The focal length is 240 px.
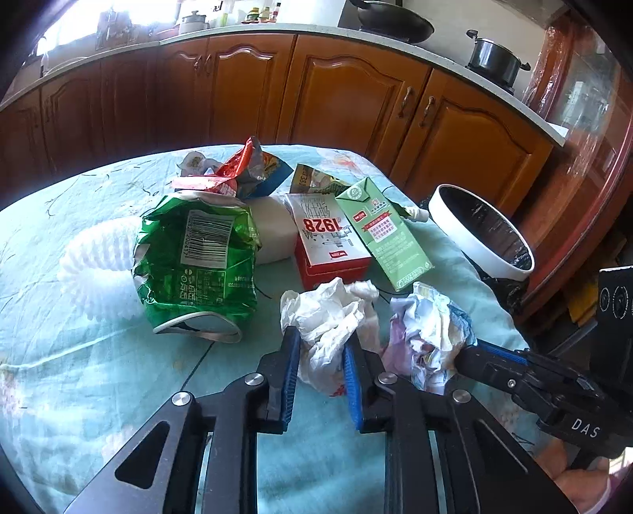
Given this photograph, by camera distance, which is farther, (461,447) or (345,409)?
(345,409)

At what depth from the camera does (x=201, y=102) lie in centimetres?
87.5

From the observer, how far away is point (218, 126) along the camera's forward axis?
93.5cm

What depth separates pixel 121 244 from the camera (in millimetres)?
113

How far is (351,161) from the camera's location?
0.38 meters

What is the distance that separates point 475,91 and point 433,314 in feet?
2.48

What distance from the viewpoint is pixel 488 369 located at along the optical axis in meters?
0.11

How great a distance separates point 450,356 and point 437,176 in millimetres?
768

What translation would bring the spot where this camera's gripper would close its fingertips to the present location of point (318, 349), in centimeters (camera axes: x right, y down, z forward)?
(-0.1, 0.4, -1.7)

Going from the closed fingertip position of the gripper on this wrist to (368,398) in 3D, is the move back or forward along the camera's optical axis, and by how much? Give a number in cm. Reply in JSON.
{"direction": "back", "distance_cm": 5.7}

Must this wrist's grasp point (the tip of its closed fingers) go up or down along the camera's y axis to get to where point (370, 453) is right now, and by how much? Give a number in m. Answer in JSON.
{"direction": "down", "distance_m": 0.079}

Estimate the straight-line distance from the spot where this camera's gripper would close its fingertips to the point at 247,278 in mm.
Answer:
57

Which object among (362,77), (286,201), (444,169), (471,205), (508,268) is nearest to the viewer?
(286,201)

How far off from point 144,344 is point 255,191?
14.8 cm

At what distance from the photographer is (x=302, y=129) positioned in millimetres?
811

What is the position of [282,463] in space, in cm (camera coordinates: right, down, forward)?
(-2.2, 11.1, 10.7)

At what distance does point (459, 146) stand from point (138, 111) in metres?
1.58

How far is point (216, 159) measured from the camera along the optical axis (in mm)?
312

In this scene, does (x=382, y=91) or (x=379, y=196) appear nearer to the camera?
(x=379, y=196)

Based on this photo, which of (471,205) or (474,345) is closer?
(474,345)

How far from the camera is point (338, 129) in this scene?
29.91 inches

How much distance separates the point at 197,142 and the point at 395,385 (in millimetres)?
1368

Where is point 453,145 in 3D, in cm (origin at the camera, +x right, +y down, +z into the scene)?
(41.8, -39.0, 62.3)

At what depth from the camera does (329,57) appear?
1.922 feet

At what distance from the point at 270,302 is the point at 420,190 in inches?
30.32

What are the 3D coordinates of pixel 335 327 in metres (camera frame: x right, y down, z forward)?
(0.007, 0.028, 0.117)

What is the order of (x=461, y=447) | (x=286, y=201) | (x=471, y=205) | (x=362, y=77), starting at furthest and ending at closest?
(x=362, y=77)
(x=471, y=205)
(x=286, y=201)
(x=461, y=447)
